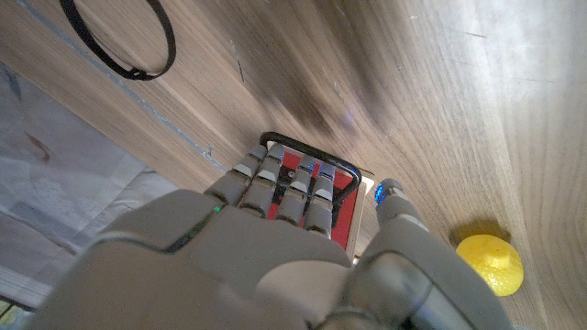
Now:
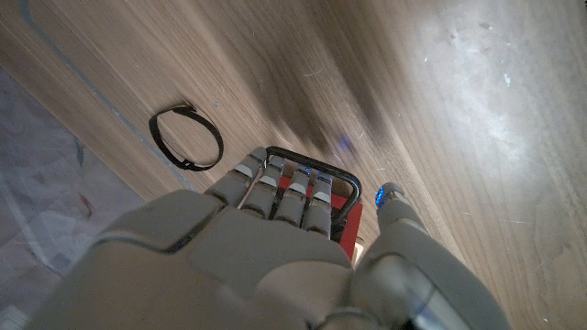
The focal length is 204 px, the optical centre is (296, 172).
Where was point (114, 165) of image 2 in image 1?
[61, 97]
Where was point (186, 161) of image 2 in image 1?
[135, 70]
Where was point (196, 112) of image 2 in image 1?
out of view
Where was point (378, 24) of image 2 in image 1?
out of view
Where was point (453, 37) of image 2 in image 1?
out of view
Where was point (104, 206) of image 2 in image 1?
[63, 148]
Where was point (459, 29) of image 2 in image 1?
out of view
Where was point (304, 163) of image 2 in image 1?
moved
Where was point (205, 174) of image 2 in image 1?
[165, 88]
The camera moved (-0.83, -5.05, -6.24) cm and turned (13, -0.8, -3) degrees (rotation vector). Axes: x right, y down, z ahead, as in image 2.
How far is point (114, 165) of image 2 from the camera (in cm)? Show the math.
Match in image 1: (61, 97)
Lens distortion: small
Without the rotation = (61, 97) rotated by (-13, 0.8, 3) degrees = (84, 136)
Disparity in x = 84 − 114 = -30 px
Pixels from centre = 84 − 296 = -212 px
Depth = (focal length × move right − pixels from centre × move ahead) ÷ disparity = (204 × (-0.83) − (-212) × (-6.24)) ÷ (-30) = (-169.32 − 1322.88) ÷ (-30) = -1492.2 ÷ (-30) = 49.7 cm
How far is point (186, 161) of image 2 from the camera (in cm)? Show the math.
Match in image 1: (135, 70)
Lens distortion: small, but non-square pixels can throw off triangulation
Depth ≈ 33.9 cm
